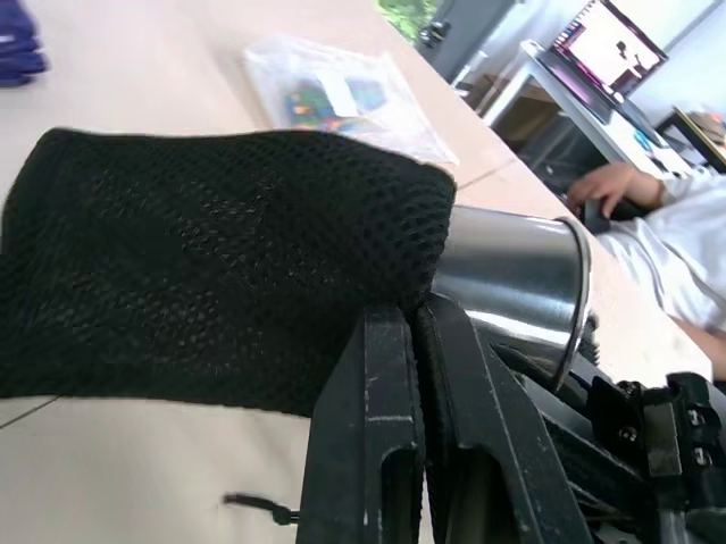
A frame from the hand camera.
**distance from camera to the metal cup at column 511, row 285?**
Depth: 113 mm.

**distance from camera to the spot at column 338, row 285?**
Depth: 100 mm.

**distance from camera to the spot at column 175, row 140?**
Depth: 134 mm.

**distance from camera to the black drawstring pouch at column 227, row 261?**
Depth: 108 mm.

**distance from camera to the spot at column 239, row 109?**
Depth: 369 mm.

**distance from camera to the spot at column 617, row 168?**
Depth: 968 mm.

